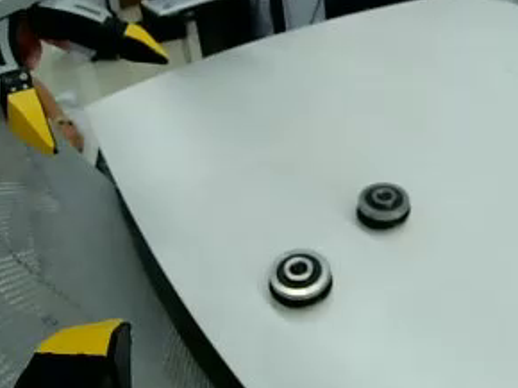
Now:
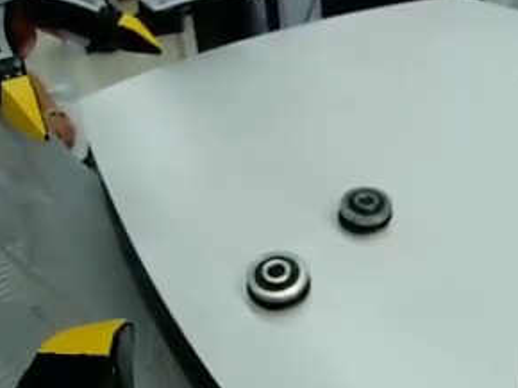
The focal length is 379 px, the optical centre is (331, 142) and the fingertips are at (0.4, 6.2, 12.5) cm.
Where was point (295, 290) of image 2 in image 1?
[317, 288]
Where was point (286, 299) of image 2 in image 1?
[308, 297]
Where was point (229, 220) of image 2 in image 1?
[247, 220]
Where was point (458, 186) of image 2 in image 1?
[471, 181]
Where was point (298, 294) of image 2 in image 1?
[320, 291]
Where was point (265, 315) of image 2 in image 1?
[287, 313]
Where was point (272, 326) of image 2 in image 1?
[294, 324]
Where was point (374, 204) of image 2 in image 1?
[392, 200]
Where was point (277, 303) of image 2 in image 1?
[299, 300]
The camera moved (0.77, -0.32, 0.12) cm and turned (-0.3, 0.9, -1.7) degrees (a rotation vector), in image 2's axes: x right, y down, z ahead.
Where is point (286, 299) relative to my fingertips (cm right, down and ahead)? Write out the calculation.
Same point in image 1: (308, 297)
Lens distortion: too large to triangulate
Depth by eye ≈ 22.7 cm
Right of the camera ≈ -2.9 cm
Down from the camera ≈ 10.1 cm
From the fingertips = (right, down, depth) − fingertips = (-2.9, 10.1, 22.7) − (0.4, 6.2, 12.5) = (-3.3, 3.9, 10.2) cm
Would closing now pinch that exact spot? no
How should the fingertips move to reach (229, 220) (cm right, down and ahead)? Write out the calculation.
Same point in image 1: (247, 220)
Lens distortion: small
With the camera's turn undone = (247, 220) rotated by (0.3, -0.9, 1.7) degrees = (239, 216)
Disparity in x = 239 − 229 = 10 px
Pixels from centre = 239 − 331 = -92 px
Depth = (focal length × move right − pixels from centre × move ahead) ÷ disparity = (379 × 0.77 − (-92) × 0.12) ÷ 10 = (291.83 − (-11.04)) ÷ 10 = 302.87 ÷ 10 = 30.3 cm
Right of the camera ≈ -8.5 cm
Down from the camera ≈ 6.5 cm
From the fingertips = (right, down, depth) − fingertips = (-8.5, 6.5, 30.3) − (0.4, 6.2, 12.5) = (-8.9, 0.3, 17.8) cm
Would closing now pinch that exact spot? no
